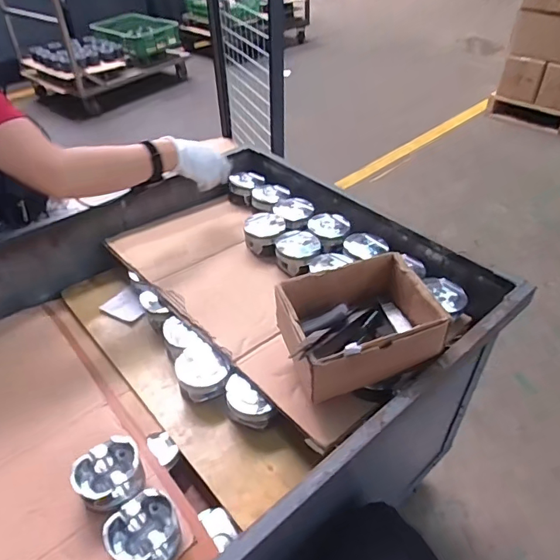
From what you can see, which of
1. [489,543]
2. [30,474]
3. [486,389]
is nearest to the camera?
[30,474]

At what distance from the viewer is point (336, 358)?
56.8 cm

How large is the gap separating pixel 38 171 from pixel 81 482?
46.6 centimetres

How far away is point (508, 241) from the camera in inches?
71.36

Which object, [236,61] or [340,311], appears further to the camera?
[236,61]

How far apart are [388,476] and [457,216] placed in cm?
128.5

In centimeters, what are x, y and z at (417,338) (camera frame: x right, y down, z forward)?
(17.8, 7.6, 59.9)

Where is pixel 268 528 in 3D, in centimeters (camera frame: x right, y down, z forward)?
(-1.2, 25.1, 47.0)

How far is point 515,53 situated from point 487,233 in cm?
106.4

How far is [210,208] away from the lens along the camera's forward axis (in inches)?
42.83

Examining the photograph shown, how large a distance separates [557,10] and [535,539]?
6.867ft

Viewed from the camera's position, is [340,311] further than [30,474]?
No

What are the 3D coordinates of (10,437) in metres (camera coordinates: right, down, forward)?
(-0.429, 0.250, 0.739)

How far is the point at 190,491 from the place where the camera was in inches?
27.77

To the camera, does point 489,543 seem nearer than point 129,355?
No

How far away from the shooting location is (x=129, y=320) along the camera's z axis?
0.878 metres

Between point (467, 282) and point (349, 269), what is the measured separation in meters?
0.249

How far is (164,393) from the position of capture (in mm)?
755

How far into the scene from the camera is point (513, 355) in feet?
4.708

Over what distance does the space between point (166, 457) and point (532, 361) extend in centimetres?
117.4

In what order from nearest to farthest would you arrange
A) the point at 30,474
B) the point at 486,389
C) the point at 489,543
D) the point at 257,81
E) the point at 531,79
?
the point at 30,474 < the point at 489,543 < the point at 486,389 < the point at 257,81 < the point at 531,79

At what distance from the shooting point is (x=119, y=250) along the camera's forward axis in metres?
0.930

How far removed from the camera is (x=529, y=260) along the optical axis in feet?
5.812
